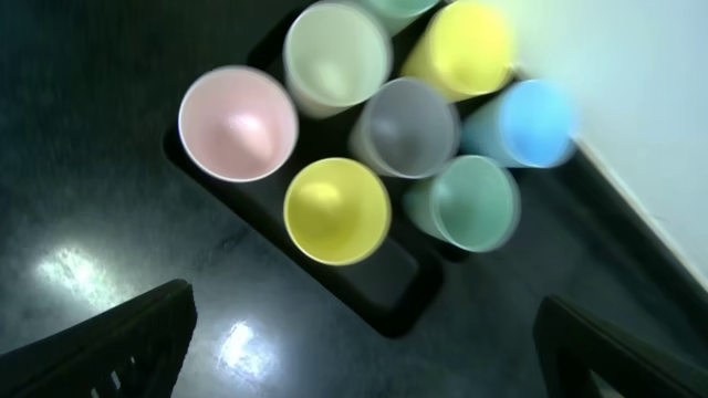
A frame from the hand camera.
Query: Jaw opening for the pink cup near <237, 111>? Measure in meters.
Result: about 0.077 meters
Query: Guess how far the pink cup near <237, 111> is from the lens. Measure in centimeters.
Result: about 27.2 centimeters
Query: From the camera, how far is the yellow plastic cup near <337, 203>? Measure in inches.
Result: about 11.8 inches
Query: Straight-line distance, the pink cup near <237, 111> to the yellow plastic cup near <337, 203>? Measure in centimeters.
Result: about 10.8 centimeters
